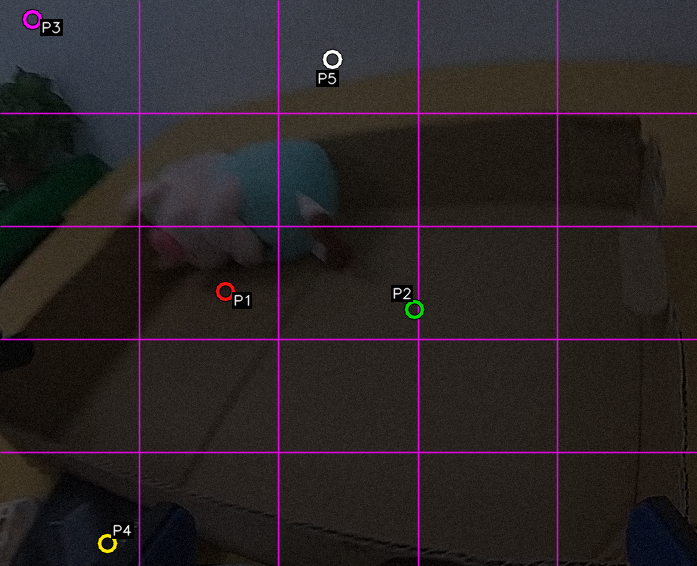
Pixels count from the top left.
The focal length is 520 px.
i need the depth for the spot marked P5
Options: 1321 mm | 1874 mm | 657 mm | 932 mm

932 mm

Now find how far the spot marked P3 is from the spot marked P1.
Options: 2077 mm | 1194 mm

1194 mm

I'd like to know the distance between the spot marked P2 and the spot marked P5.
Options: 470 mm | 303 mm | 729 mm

729 mm

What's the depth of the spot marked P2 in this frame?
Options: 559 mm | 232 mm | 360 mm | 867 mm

360 mm

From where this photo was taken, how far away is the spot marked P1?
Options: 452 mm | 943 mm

452 mm

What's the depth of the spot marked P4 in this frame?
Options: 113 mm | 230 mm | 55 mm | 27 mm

230 mm

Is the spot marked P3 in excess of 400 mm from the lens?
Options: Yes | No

Yes

